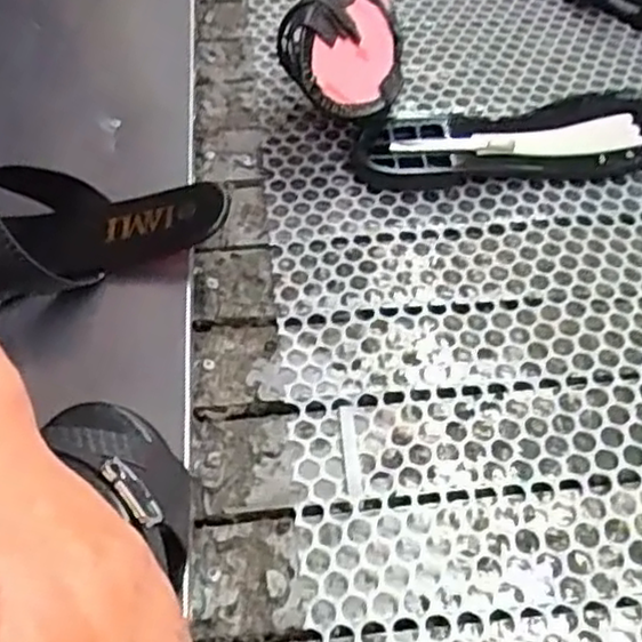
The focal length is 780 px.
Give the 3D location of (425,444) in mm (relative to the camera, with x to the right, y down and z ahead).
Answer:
(58, 68, 427)

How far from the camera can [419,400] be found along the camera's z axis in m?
0.448

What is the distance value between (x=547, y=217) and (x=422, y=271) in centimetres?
9.9

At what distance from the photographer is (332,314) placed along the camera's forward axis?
0.496 meters

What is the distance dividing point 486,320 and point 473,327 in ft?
0.036

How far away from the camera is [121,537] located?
26.4 centimetres

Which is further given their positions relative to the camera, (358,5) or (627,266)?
(358,5)

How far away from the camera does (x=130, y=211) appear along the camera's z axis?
1.669ft

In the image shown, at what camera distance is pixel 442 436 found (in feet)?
1.414

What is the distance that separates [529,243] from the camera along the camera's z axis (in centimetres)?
52.3

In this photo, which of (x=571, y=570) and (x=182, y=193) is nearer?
(x=571, y=570)

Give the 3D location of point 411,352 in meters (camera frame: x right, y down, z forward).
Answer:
(0.055, 0.019, 0.474)

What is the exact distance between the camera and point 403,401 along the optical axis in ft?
1.467

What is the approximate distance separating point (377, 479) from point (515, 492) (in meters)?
0.074

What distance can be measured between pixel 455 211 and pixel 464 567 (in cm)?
25.9

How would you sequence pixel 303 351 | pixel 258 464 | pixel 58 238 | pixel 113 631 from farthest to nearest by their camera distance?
pixel 58 238
pixel 303 351
pixel 258 464
pixel 113 631

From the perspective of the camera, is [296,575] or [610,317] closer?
[296,575]

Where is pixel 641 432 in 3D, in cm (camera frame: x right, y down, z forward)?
(17.5, 6.1, 42.2)

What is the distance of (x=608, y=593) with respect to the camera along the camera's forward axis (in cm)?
37.2

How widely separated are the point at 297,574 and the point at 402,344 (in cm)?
15.7

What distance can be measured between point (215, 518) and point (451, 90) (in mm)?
400

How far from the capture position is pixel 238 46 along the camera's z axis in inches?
27.56

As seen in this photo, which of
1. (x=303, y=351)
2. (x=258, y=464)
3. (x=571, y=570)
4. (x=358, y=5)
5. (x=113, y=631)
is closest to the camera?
(x=113, y=631)
